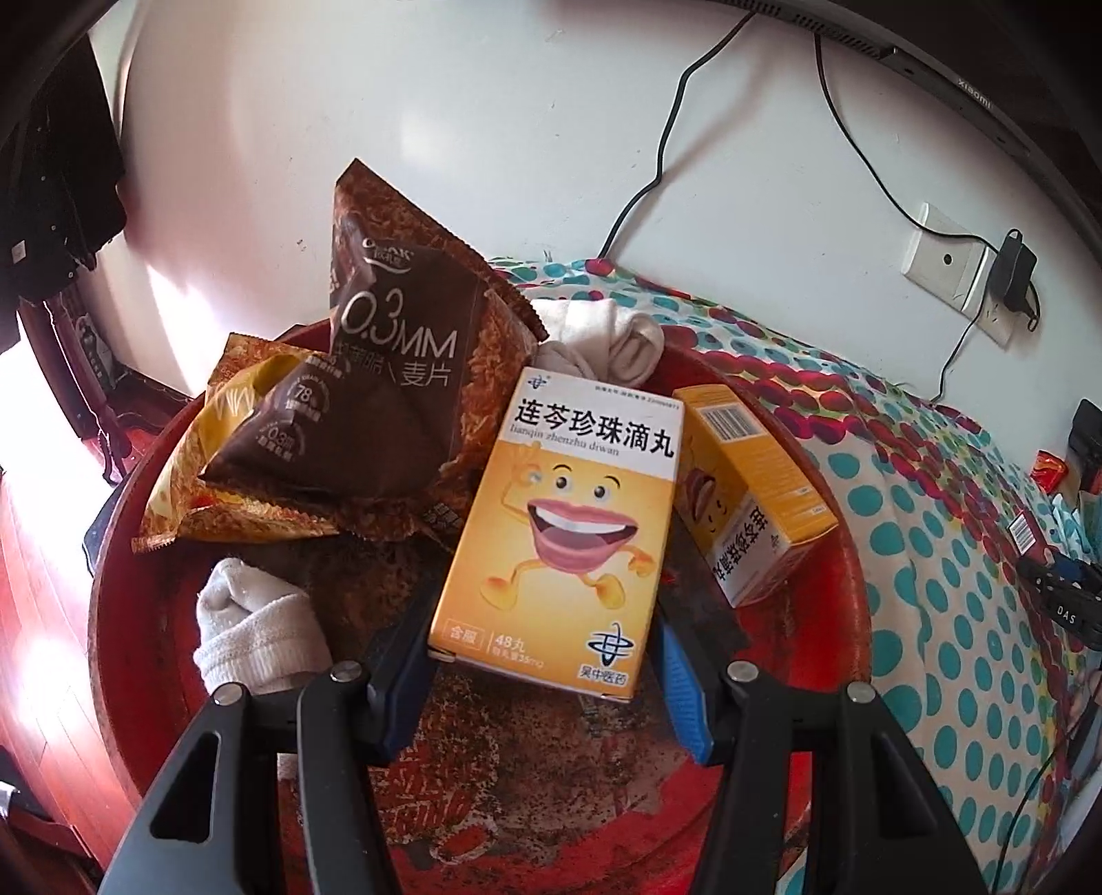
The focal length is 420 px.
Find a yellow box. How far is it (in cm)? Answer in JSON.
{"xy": [552, 579], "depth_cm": 10.0}
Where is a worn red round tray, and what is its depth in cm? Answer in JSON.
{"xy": [648, 806], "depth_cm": 10.6}
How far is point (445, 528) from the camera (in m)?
0.142
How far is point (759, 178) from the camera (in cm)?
27.2
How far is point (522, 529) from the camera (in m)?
0.105
